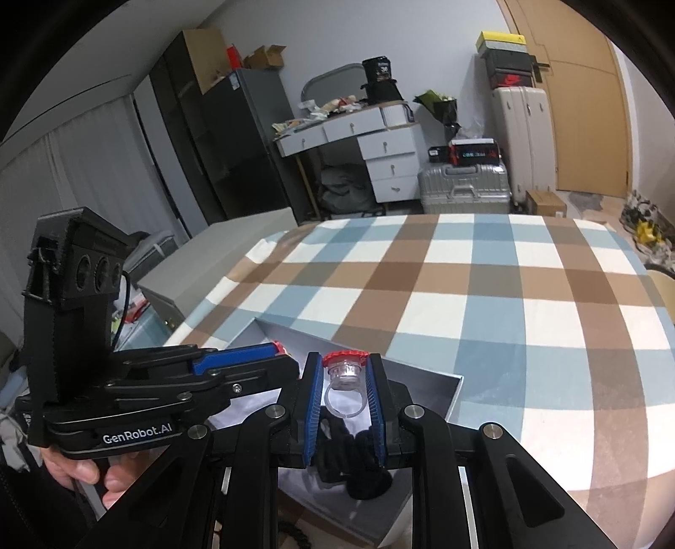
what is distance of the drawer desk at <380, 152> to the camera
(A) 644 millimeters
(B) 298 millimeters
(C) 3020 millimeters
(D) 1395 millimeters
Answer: D
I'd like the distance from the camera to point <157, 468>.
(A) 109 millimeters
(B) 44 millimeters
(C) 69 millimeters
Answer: B
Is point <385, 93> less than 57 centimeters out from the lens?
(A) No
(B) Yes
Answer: A
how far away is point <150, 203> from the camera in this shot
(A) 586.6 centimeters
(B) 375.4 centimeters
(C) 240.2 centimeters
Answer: C
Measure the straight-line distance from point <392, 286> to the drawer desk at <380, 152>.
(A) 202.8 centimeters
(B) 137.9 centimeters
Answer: B
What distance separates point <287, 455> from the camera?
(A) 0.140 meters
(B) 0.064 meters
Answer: B
